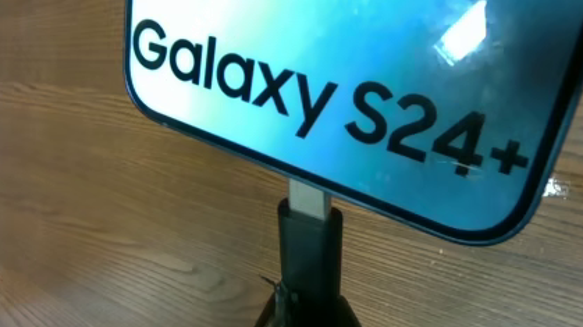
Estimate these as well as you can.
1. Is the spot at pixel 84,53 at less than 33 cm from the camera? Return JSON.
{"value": false}
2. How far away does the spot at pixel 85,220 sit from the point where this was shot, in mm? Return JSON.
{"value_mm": 579}
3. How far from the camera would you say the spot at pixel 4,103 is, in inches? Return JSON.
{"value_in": 27.3}
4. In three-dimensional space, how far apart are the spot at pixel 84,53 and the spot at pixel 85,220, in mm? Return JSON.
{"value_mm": 205}
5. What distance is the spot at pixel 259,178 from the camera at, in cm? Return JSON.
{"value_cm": 40.5}
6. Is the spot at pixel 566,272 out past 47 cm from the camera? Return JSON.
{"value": false}
